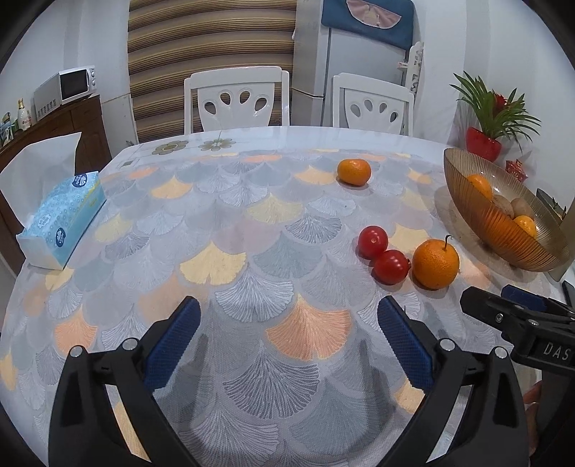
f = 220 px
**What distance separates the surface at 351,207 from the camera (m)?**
Approximately 0.246 m.

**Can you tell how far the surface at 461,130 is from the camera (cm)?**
It's about 60.1 cm away.

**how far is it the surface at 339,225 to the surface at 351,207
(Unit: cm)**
4.1 cm

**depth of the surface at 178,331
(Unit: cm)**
Roughly 8.1 cm from the viewpoint.

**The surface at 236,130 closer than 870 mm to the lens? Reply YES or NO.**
YES

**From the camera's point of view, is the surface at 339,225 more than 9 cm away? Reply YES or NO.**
YES

